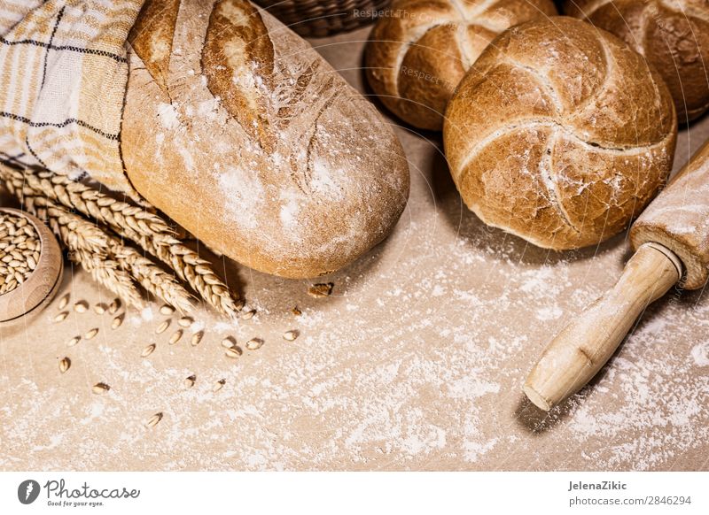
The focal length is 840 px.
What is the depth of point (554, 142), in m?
0.357
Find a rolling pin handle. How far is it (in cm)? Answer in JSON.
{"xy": [602, 326], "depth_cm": 35.4}
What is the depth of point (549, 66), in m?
0.362
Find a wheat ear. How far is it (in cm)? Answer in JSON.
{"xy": [140, 234], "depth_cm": 39.5}
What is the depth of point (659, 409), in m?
0.379
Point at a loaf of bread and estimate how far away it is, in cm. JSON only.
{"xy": [560, 134], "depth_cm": 35.7}
